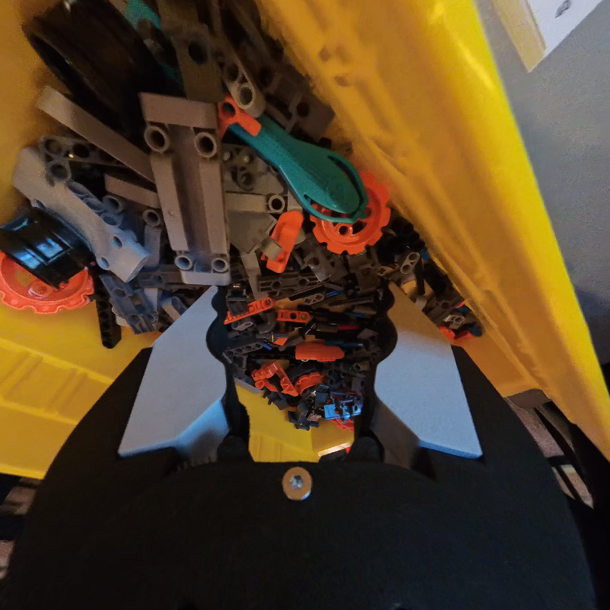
### Please report the distance between the lens and the spot at pixel (x=21, y=234).
(a) 4.0in (b) 8.2in
(a) 4.0in

### Is the spot at pixel (x=198, y=376) at less than 5in from the camera?
(a) Yes (b) No
(a) Yes

### How far is the spot at pixel (x=245, y=331) from me, looking through this camera?
(a) 7.4in (b) 5.0in (c) 3.4in
(a) 7.4in

